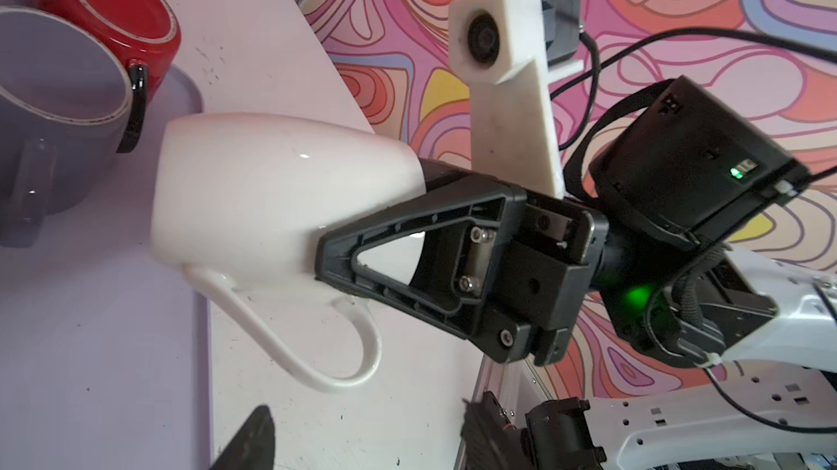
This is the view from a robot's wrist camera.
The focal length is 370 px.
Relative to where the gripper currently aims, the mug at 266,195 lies 0.034 m left and 0.037 m up.
